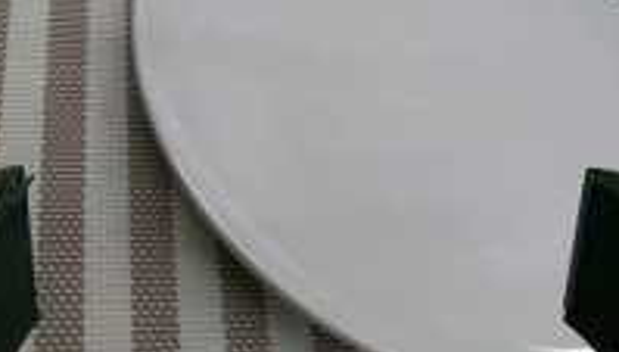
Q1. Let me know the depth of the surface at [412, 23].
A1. roughly 23.2 cm

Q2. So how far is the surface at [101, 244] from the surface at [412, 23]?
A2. roughly 12.8 cm

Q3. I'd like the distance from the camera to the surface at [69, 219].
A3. roughly 16.6 cm

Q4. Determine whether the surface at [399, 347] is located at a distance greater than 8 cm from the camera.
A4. yes

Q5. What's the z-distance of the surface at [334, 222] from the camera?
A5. roughly 18.9 cm

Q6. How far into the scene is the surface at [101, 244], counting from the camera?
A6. roughly 16.6 cm

